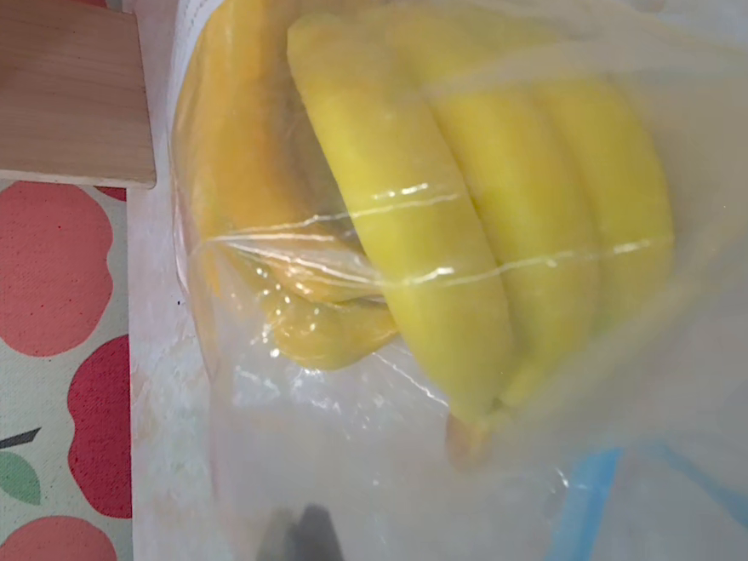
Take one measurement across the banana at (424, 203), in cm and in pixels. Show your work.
True size ≈ 2.9 cm
Opposite edges: (357, 232), (466, 186)
Apparent size = √((466 - 357)² + (232 - 186)²) = 118 px
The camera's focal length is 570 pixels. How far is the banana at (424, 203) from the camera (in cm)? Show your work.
Distance from the camera = focal length · true size / apparent size = 570 · 2.9 / 118 = 14.0 cm
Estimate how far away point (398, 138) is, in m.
0.15
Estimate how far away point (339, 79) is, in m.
0.16
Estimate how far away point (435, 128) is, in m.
0.15
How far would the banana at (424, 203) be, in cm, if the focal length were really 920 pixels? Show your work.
Distance from the camera = focal length · true size / apparent size = 920 · 2.9 / 118 = 22.6 cm
